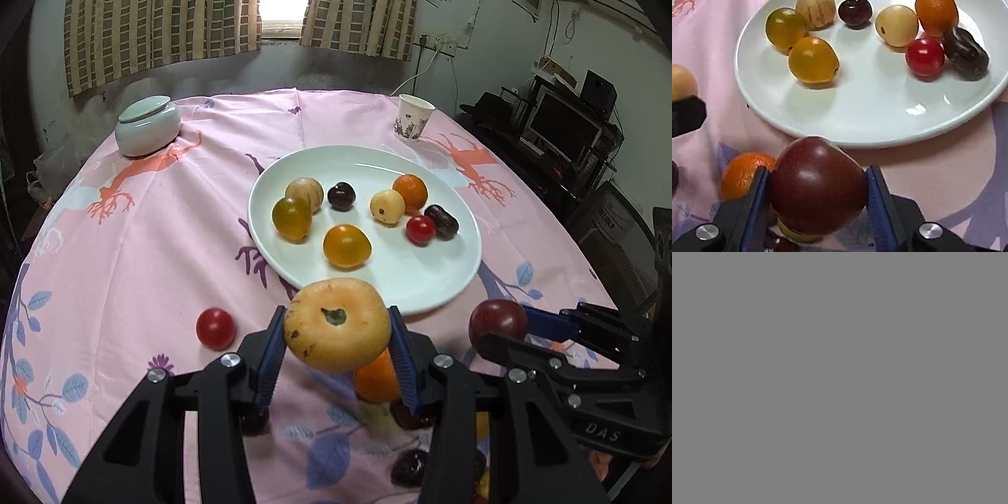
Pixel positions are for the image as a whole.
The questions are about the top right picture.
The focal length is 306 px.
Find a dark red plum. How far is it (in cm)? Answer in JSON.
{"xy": [818, 192], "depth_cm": 10.4}
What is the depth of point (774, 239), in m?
0.17
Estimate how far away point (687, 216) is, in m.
0.21
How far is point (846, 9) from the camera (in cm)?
28.9
